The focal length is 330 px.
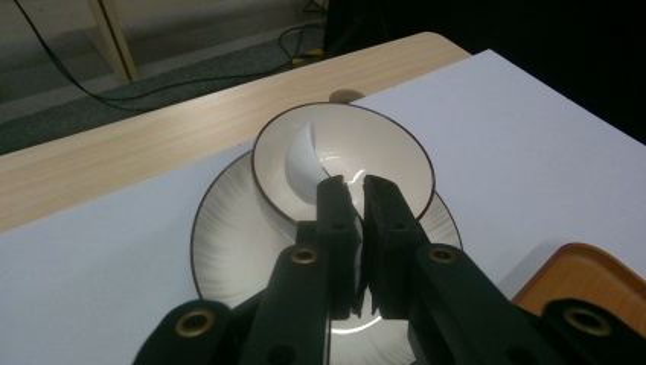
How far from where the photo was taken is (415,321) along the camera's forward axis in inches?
2.96

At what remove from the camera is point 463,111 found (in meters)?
0.371

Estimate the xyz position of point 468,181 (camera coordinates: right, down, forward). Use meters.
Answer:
(0.135, -0.001, 0.306)

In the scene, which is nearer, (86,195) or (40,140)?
(86,195)

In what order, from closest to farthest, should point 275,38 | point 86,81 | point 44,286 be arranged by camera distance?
point 44,286, point 86,81, point 275,38

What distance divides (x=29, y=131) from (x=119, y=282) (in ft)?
4.227

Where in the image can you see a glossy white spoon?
[305,155]

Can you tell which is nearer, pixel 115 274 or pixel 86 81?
pixel 115 274

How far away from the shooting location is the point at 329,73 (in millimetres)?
420

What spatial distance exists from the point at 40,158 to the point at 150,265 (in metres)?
0.163

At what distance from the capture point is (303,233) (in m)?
0.087

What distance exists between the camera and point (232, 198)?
23.7 centimetres

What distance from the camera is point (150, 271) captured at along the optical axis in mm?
216

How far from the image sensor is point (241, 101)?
1.197 feet

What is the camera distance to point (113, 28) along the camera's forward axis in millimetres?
1169

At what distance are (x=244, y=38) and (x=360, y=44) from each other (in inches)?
25.29

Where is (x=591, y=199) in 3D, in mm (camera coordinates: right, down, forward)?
(257, 16, 313)

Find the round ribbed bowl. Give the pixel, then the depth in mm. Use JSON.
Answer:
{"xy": [396, 152], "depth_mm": 232}

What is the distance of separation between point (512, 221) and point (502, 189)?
0.115ft
